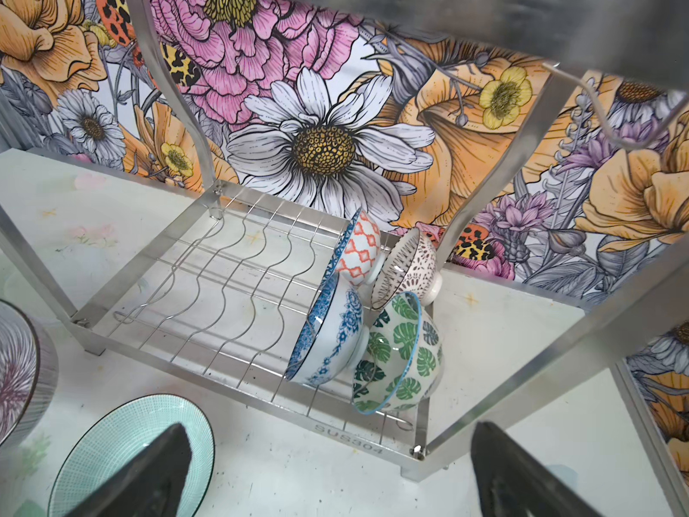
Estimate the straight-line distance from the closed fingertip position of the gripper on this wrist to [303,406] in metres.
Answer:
0.259

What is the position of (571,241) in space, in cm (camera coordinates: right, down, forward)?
(37.2, -2.5, 49.7)

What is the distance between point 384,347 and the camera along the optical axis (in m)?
0.342

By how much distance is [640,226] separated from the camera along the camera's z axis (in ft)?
1.509

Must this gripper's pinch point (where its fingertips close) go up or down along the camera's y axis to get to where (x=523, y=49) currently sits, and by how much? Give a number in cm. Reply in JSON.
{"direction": "up", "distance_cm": 10.4}

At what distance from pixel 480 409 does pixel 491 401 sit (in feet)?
0.038

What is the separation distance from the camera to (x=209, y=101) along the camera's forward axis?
46.2 centimetres

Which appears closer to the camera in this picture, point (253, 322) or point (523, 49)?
point (523, 49)

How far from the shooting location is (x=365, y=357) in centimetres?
34.0

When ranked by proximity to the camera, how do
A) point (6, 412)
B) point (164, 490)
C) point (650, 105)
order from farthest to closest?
point (650, 105), point (6, 412), point (164, 490)

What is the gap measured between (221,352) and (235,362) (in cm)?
2.2

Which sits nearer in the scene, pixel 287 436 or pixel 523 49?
pixel 523 49

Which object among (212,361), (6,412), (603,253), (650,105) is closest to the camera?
(6,412)

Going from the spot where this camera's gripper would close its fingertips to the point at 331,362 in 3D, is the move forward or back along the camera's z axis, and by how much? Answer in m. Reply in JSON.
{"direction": "forward", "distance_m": 0.163}

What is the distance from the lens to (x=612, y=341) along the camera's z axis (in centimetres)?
12.7

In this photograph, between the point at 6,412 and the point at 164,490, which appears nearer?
the point at 164,490

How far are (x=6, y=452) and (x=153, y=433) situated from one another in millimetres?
96

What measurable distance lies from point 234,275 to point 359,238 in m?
0.210

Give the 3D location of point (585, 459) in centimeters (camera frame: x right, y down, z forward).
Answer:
(28.3, 22.2, 34.4)

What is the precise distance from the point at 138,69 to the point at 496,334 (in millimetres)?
675

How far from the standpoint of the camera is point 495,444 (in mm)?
77

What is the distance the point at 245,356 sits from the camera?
350 mm

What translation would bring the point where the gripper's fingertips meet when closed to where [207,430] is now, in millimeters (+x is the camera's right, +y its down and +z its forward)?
(-116, 86, 151)

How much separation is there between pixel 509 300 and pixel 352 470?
371 mm

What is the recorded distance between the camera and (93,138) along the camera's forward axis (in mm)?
554

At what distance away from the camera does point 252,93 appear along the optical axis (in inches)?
17.40

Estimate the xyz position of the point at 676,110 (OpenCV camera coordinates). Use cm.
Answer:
(37.6, -15.7, 35.9)
